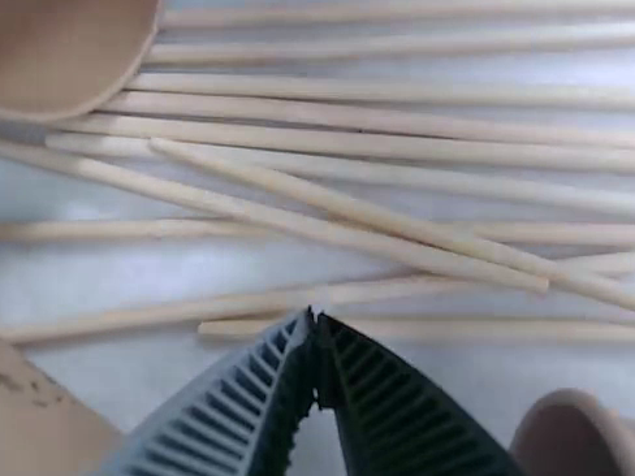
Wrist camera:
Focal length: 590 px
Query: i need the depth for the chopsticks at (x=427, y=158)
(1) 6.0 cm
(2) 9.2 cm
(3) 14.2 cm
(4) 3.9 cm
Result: (3) 14.2 cm
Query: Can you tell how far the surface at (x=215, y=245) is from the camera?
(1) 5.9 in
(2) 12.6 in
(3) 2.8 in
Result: (1) 5.9 in
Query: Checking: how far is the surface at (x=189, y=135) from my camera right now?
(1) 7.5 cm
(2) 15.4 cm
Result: (2) 15.4 cm
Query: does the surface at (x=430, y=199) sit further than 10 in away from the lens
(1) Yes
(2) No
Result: (2) No
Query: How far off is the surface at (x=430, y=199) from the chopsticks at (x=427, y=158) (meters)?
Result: 0.010 m
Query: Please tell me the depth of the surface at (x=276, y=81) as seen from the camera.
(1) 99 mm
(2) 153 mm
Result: (2) 153 mm
